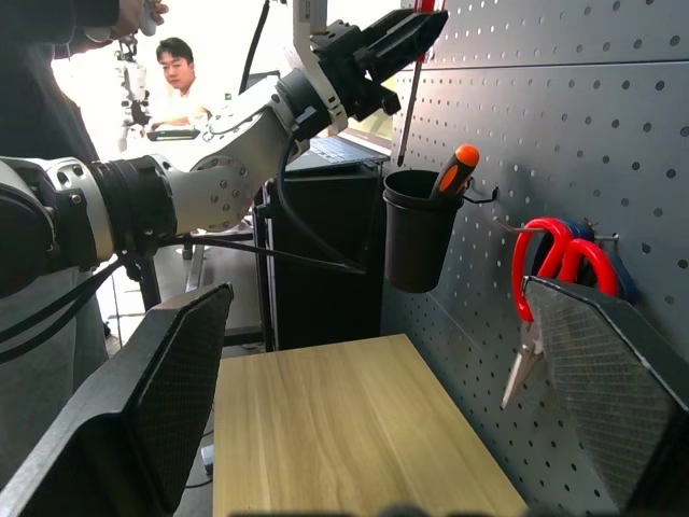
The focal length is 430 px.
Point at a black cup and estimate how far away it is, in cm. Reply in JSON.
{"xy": [420, 221], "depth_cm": 40.3}
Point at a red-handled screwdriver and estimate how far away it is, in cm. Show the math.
Location: (450, 183)
Opposite edges: (443, 199), (469, 146)
Size in pixels = √((469 − 443)² + (199 − 146)²) = 59 px
True size ≈ 5.2 cm
Depth = focal length × true size ÷ size in pixels = 430 × 5.2 ÷ 59 = 37.9 cm
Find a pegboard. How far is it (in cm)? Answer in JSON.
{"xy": [582, 140], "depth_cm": 30.2}
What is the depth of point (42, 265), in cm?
23.5
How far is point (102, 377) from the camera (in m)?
0.065
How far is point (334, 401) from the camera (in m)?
0.527
